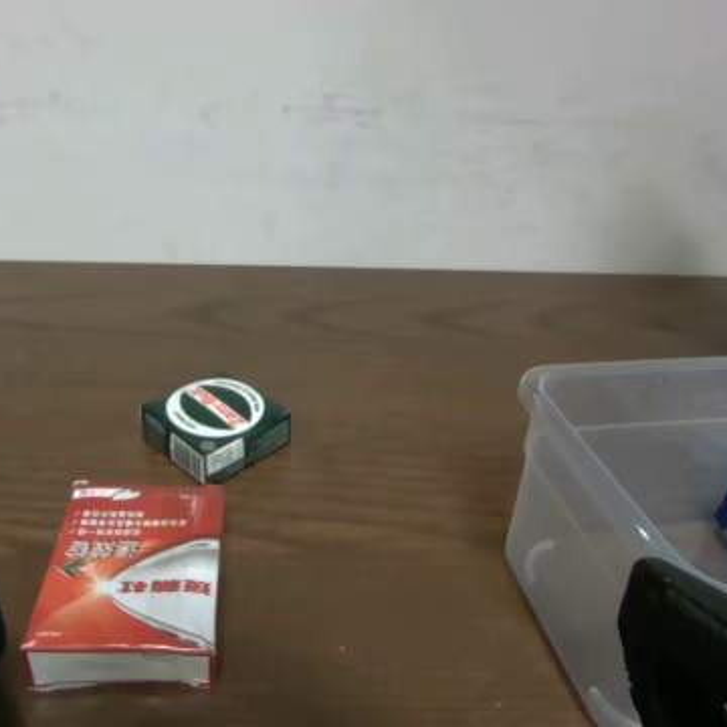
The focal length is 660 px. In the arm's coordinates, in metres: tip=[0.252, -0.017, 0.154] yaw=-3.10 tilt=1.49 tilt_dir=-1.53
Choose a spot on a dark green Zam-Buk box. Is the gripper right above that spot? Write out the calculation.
Dark green Zam-Buk box: pixel (217, 425)
Going straight down, the gripper lands: below the image
Gap right in the image ≈ -0.034 m
Gap up in the image ≈ 0.230 m
Image right, in the arm's axes = (cos(yaw), sin(yaw)) = (cos(-3.10), sin(-3.10)) = (-0.999, -0.042)
Image up, in the arm's axes = (-sin(yaw), cos(yaw)) = (0.042, -0.999)
Move = gap right × image right + gap up × image up = -0.034 × (-0.999, -0.042) + 0.230 × (0.042, -0.999) = (0.044, -0.228) m
New position = tip + move = (0.252, -0.017) + (0.044, -0.228) = (0.296, -0.245) m
Distance to move = √(0.044² + (-0.228)²) = 0.232 m
Lined up (within 0.02 m)? 0.232 ≥ 0.02, so no
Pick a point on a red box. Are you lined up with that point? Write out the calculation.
Red box: pixel (122, 618)
Going straight down, the gripper lands: below the image
Gap right in the image ≈ -0.057 m
Gap up in the image ≈ 0.100 m
Image right, in the arm's axes = (cos(yaw), sin(yaw)) = (cos(-3.10), sin(-3.10)) = (-0.999, -0.042)
Image up, in the arm's axes = (-sin(yaw), cos(yaw)) = (0.042, -0.999)
Move = gap right × image right + gap up × image up = -0.057 × (-0.999, -0.042) + 0.100 × (0.042, -0.999) = (0.061, -0.098) m
New position = tip + move = (0.252, -0.017) + (0.061, -0.098) = (0.313, -0.115) m
Distance to move = √(0.061² + (-0.098)²) = 0.115 m
Lined up (within 0.02 m)? 0.115 ≥ 0.02, so no
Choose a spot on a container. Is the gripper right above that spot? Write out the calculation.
Container: pixel (657, 433)
Going straight down, the gripper lands: below the image
Gap right in the image ≈ 0.182 m
Gap up in the image ≈ 0.190 m
Image right, in the arm's axes = (cos(yaw), sin(yaw)) = (cos(-3.10), sin(-3.10)) = (-0.999, -0.042)
Image up, in the arm's axes = (-sin(yaw), cos(yaw)) = (0.042, -0.999)
Move = gap right × image right + gap up × image up = 0.182 × (-0.999, -0.042) + 0.190 × (0.042, -0.999) = (-0.174, -0.197) m
New position = tip + move = (0.252, -0.017) + (-0.174, -0.197) = (0.078, -0.214) m
Distance to move = √((-0.174)² + (-0.197)²) = 0.263 m
Lined up (within 0.02 m)? 0.263 ≥ 0.02, so no
